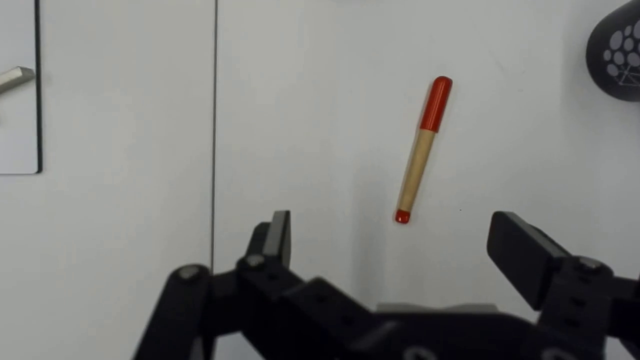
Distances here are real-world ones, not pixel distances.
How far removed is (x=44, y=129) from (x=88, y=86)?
64mm

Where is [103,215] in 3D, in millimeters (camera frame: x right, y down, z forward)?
(-218, 36, 370)

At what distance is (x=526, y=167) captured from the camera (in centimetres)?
32.6

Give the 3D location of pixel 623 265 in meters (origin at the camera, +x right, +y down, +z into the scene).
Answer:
(0.264, 0.074, 0.319)

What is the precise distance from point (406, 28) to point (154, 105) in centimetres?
25.3

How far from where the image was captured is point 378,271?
341 mm

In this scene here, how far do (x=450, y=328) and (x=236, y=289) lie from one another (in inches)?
2.44

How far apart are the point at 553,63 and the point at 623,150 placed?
0.096 m

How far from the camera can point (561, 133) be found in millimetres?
323

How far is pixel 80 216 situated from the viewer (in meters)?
0.372

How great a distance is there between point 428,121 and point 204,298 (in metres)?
0.267

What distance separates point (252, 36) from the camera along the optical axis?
35.3 cm

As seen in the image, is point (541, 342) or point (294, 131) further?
point (294, 131)

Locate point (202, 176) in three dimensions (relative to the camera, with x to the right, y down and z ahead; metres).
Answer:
(-0.115, -0.004, 0.360)

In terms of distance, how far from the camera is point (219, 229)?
35.8 cm

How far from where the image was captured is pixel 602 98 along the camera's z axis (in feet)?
1.047

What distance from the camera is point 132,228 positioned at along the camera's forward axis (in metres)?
0.367

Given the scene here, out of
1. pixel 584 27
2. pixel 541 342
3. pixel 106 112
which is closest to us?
pixel 541 342

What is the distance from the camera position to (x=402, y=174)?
338 millimetres

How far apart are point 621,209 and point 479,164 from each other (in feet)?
0.409

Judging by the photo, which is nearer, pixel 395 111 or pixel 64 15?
pixel 395 111

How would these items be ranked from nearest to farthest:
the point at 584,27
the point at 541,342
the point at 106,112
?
the point at 541,342 → the point at 584,27 → the point at 106,112
